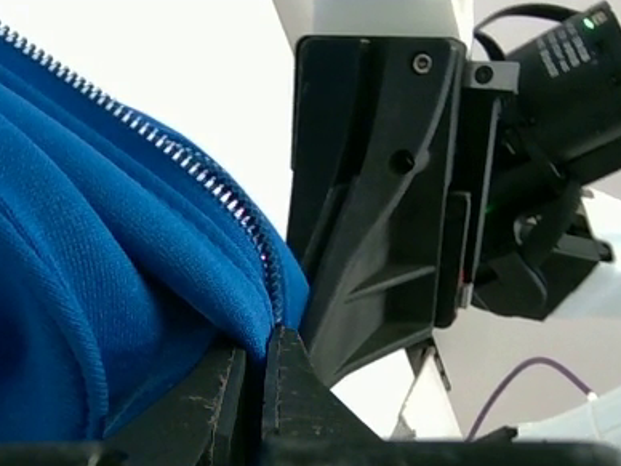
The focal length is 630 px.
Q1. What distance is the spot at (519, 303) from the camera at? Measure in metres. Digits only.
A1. 0.327

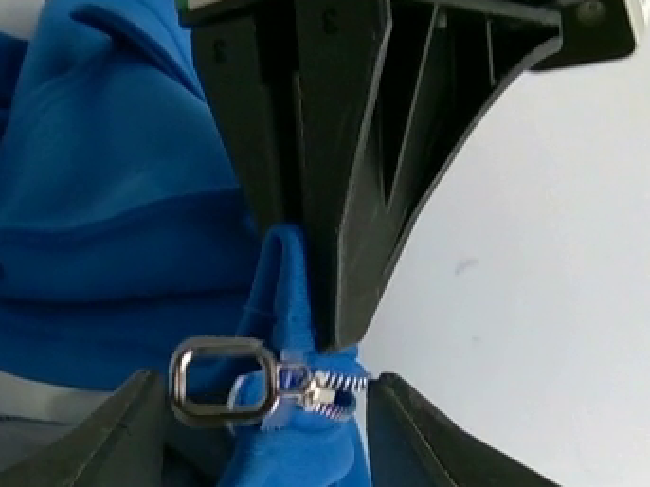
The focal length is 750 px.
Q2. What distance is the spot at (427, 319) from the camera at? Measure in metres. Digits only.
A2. 0.764

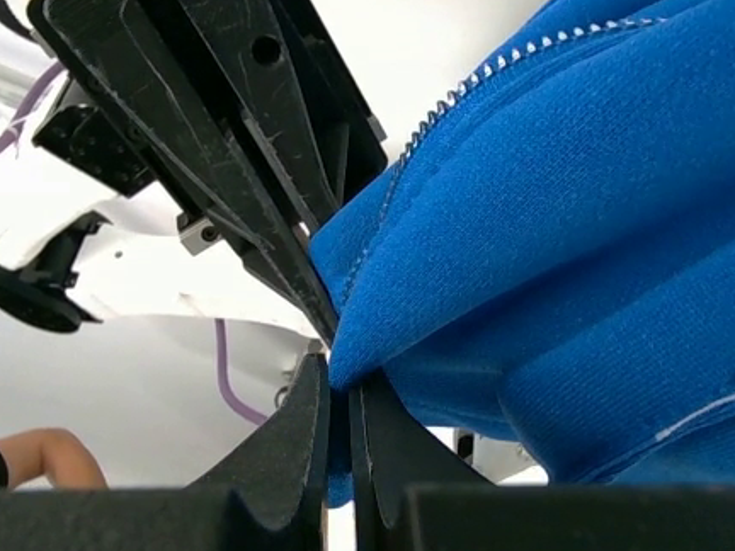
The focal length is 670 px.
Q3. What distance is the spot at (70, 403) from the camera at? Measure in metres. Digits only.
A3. 1.543

